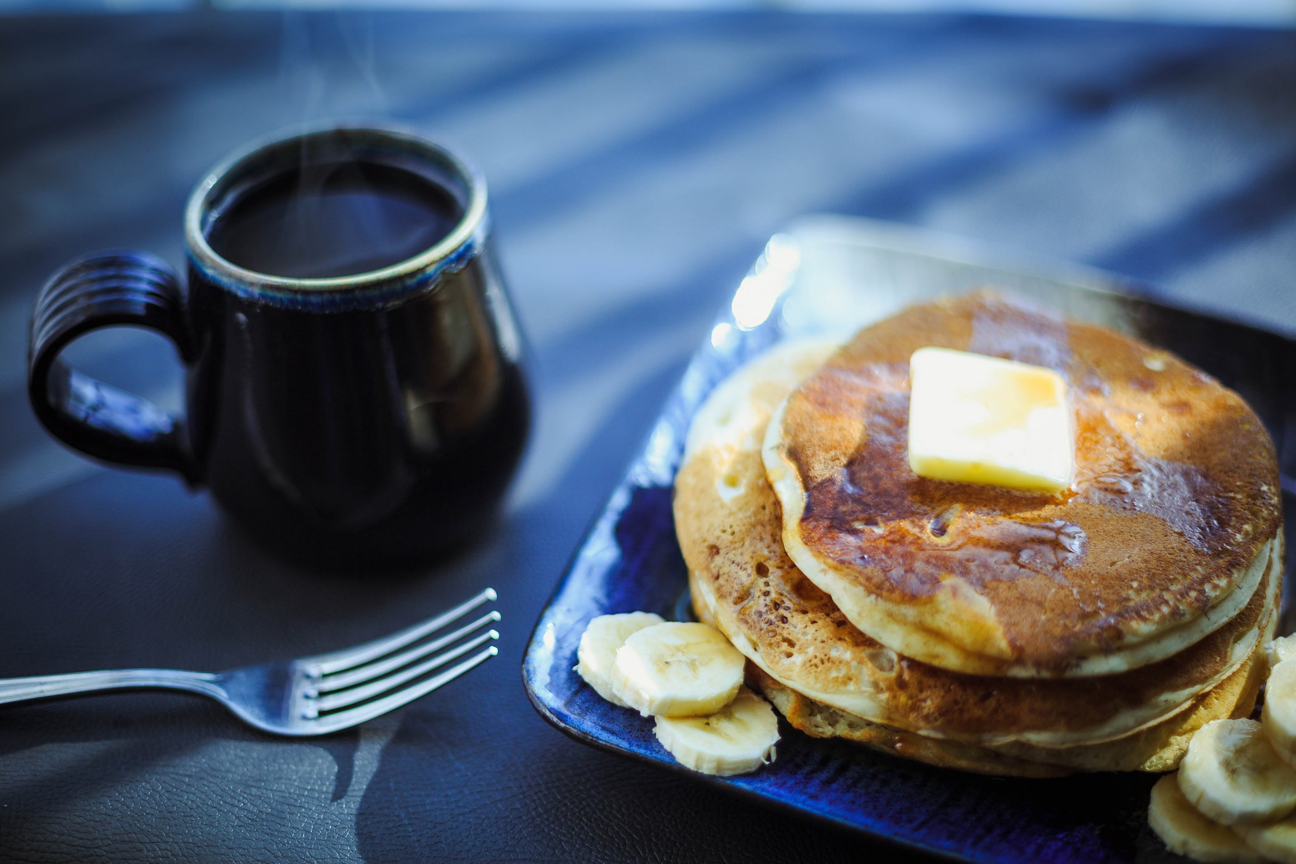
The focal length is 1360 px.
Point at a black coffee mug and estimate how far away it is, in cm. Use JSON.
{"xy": [312, 350], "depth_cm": 31.7}
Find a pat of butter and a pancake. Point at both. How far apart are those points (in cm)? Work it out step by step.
Pat of butter: pixel (989, 421), depth ~ 31.6 cm
Pancake: pixel (860, 659), depth ~ 30.0 cm
Gap in the image plane ~ 6.2 cm
Depth gap = 31.6 - 30.0 = 1.6 cm
Total distance = sqrt(gap in the image plane**2 + depth gap**2) = sqrt(6.2**2 + 1.6**2) = 6.4 cm
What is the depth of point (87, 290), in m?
0.33
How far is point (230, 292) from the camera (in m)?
0.32
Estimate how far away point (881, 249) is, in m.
0.44
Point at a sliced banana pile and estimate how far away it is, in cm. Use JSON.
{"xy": [682, 689], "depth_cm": 30.1}
